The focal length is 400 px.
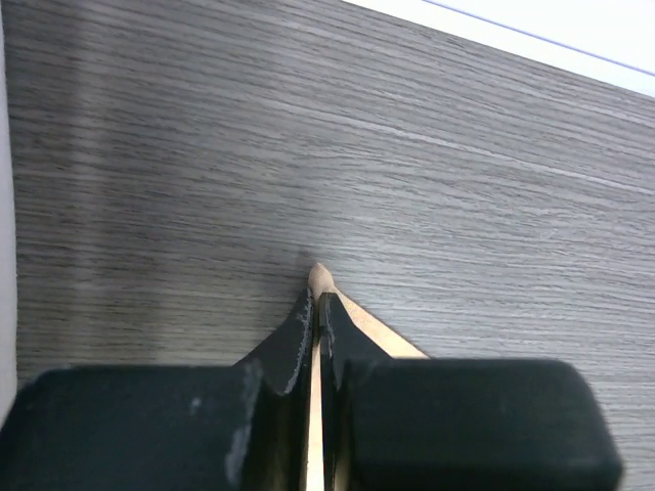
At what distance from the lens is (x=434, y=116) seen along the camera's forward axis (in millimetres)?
158

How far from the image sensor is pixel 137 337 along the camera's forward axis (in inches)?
5.52

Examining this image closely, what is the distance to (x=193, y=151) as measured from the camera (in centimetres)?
13.8

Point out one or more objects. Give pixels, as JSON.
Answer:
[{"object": "tan beige t-shirt", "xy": [376, 336]}]

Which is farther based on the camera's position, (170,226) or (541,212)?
(541,212)

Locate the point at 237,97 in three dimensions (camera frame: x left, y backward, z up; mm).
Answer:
(32, -140, 52)

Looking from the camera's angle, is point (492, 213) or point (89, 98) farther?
point (492, 213)

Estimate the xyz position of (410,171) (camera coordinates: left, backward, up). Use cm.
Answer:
(-3.2, -15.8, 3.0)

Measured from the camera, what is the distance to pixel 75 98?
0.128m

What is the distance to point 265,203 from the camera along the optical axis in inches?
5.74

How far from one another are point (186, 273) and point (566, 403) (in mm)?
130

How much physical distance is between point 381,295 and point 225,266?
0.201 ft

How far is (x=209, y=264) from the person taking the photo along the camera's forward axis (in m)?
0.143

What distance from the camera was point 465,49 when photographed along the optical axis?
0.158 metres

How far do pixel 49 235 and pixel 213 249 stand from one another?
0.052 metres

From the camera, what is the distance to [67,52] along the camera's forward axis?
4.95 inches

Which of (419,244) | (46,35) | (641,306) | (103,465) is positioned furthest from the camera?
(641,306)

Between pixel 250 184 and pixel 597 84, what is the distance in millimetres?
157
